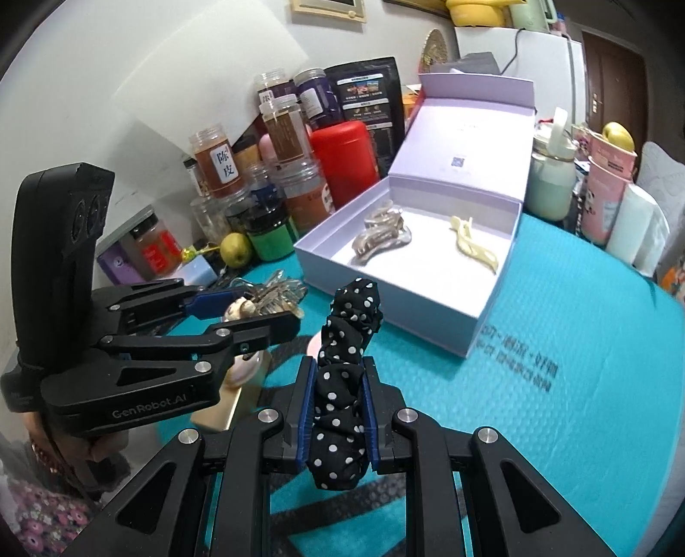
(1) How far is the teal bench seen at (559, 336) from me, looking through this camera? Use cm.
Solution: 20.5
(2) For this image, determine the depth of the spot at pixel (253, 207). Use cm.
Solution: 39.8
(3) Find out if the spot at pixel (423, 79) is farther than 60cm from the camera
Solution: no
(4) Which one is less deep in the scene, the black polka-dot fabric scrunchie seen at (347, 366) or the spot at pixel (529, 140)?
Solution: black polka-dot fabric scrunchie seen at (347, 366)
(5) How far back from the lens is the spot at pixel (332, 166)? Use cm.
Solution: 40.3
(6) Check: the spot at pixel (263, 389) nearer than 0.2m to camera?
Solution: no
